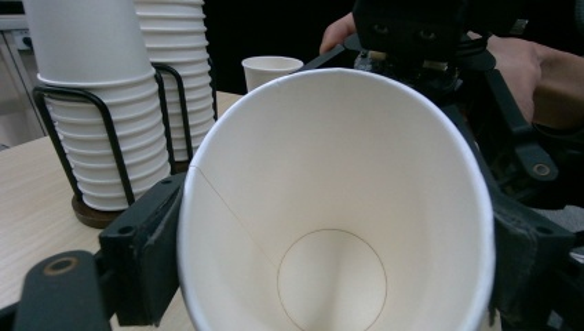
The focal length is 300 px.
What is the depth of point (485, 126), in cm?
13.4
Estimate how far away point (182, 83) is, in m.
0.319
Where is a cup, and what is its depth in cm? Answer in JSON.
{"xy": [336, 207], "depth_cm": 13.1}
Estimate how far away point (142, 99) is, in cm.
25.8
